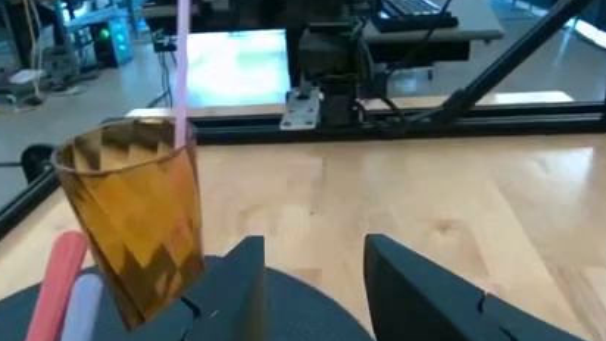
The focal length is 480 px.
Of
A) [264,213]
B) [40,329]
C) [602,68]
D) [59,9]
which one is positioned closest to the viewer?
[40,329]

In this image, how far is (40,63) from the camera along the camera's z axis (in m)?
4.04

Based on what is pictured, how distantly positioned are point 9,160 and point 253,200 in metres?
2.88

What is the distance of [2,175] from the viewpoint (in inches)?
104.16

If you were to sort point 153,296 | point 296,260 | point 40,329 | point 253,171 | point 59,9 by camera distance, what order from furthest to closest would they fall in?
point 59,9 → point 253,171 → point 296,260 → point 153,296 → point 40,329

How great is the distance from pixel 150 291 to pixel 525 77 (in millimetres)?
3366

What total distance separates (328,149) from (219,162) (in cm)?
14.8

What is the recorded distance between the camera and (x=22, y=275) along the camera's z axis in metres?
0.43

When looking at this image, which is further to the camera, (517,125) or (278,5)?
(517,125)

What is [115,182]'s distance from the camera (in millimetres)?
264

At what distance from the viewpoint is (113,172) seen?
0.26m

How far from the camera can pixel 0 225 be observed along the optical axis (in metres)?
0.50

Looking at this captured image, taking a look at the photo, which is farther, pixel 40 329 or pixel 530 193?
pixel 530 193

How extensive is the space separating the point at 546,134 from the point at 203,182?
0.45 m

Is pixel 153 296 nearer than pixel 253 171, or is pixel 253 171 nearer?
pixel 153 296

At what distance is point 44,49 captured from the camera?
4.15 metres

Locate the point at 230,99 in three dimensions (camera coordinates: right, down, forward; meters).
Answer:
(-0.476, -0.461, 3.056)

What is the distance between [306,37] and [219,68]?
129.05 inches

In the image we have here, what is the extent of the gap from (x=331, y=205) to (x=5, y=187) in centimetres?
259.3

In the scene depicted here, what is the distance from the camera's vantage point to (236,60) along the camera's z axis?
3.94 metres

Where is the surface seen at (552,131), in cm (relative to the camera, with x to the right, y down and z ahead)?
(32.6, -5.1, 65.0)

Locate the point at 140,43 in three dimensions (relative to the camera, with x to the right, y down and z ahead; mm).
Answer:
(-1799, -1404, 5121)

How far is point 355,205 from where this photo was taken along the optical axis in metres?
0.52
